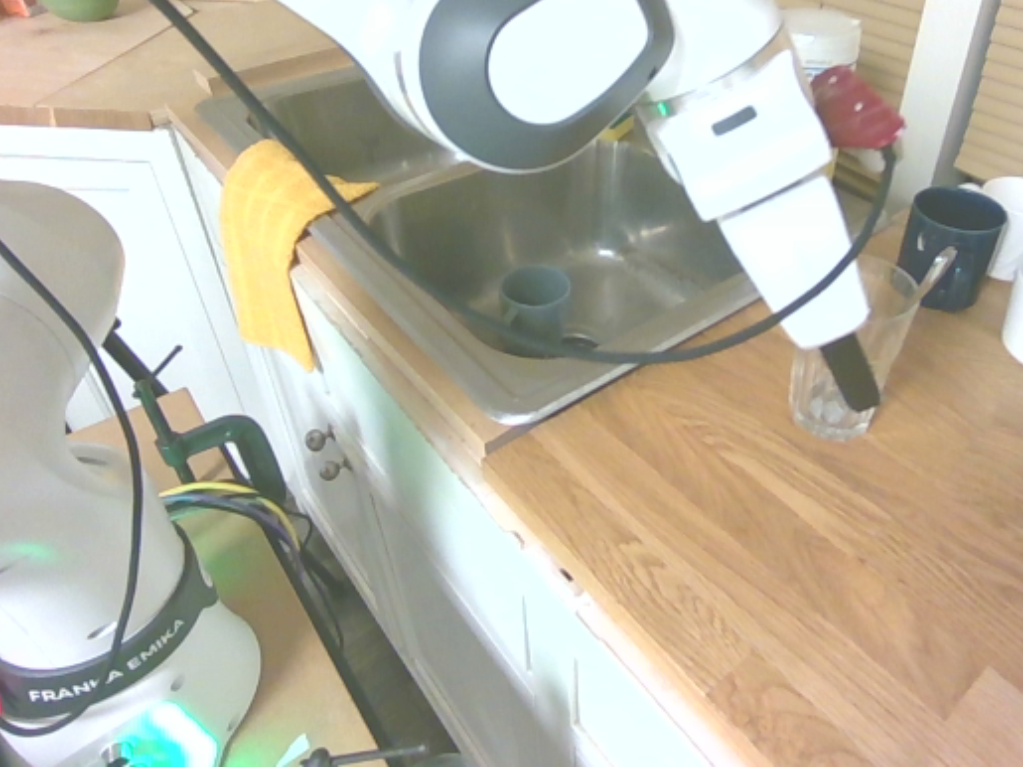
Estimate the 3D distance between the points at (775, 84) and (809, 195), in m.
0.056
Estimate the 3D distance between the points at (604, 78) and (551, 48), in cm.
2.5
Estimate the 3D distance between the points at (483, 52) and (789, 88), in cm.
14.3
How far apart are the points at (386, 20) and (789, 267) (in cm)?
22.1
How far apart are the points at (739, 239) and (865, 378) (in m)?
0.142
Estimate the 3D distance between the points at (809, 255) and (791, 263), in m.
0.008
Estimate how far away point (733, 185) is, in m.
0.336
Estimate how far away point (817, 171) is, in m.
0.343
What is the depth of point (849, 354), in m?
0.420
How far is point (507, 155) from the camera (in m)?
0.318
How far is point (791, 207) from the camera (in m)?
0.340
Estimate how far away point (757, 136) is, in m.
0.340
